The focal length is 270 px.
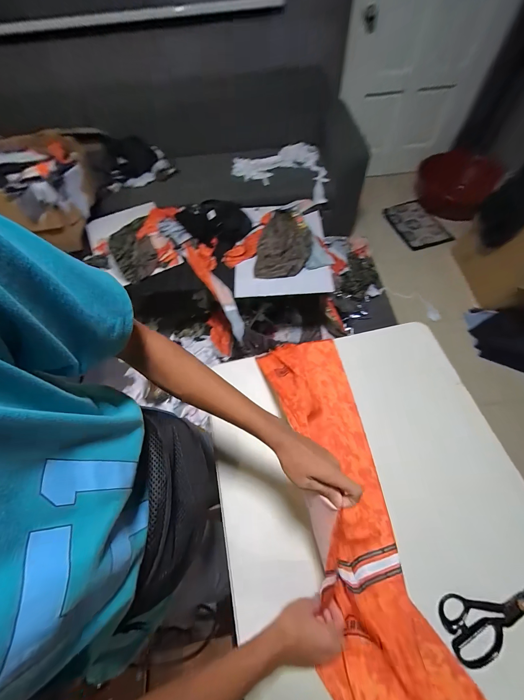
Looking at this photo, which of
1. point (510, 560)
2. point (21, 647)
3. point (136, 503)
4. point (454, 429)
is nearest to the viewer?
point (21, 647)

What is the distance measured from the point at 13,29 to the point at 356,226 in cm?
231.6

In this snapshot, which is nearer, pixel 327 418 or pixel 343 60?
pixel 327 418

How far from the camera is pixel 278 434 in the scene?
384 millimetres

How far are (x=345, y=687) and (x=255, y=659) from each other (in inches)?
7.81

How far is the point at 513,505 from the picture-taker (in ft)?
1.76

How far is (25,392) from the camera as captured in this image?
0.20 metres

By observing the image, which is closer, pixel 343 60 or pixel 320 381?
pixel 320 381

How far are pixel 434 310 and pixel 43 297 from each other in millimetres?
1842

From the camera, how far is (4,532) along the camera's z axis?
0.17m

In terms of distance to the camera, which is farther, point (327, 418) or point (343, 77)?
point (343, 77)

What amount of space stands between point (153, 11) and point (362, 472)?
7.988 ft

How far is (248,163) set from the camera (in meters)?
1.80

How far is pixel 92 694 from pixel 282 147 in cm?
235.0

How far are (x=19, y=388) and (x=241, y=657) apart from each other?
41.4cm

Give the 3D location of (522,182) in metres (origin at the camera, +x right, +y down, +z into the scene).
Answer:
(1.257, -0.809, 1.315)

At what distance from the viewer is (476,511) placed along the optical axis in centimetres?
56.5

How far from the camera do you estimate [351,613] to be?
433 millimetres

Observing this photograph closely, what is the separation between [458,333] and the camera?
59.90 inches

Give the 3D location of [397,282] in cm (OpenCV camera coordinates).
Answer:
(89.2, -44.4, 179.0)

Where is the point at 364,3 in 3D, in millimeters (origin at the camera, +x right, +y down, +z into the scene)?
(512, -1730, 1365)

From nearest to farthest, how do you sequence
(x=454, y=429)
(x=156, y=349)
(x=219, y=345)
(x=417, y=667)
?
(x=156, y=349) → (x=417, y=667) → (x=454, y=429) → (x=219, y=345)

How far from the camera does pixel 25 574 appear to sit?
18.0 centimetres
